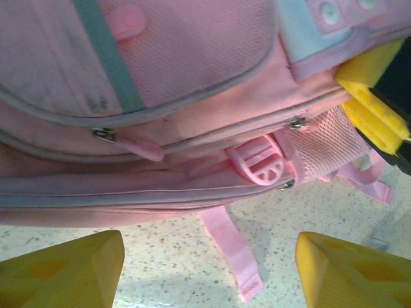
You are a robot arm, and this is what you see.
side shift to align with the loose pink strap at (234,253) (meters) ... 0.024 right
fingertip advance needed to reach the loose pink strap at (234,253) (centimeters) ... 9.9
